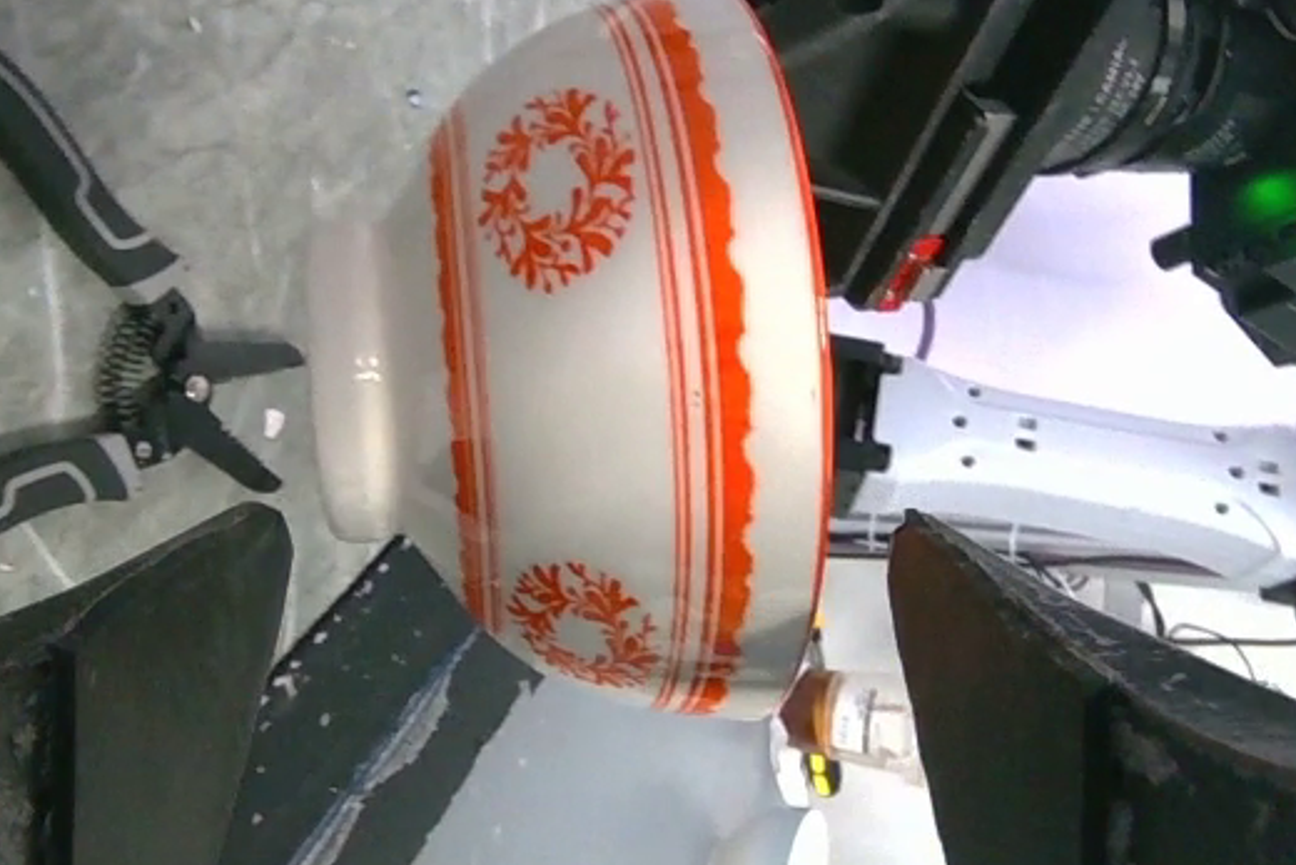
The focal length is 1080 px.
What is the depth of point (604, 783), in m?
0.590
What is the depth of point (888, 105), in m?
0.208
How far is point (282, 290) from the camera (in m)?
0.363
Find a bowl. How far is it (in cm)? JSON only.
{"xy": [567, 320], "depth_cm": 12.2}
